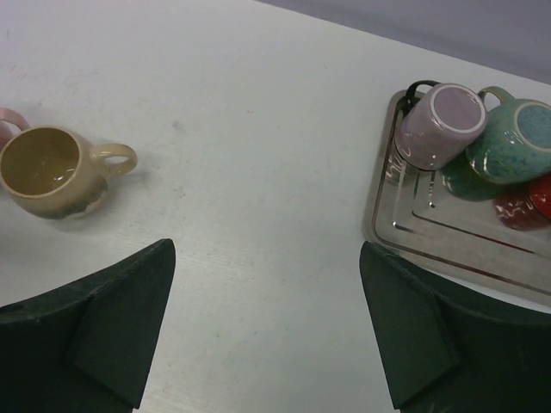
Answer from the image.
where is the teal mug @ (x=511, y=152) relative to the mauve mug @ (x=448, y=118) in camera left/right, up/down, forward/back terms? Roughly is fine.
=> right by 80 millimetres, down by 41 millimetres and forward by 4 millimetres
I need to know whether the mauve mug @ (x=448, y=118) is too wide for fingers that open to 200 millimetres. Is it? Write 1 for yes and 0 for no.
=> 0
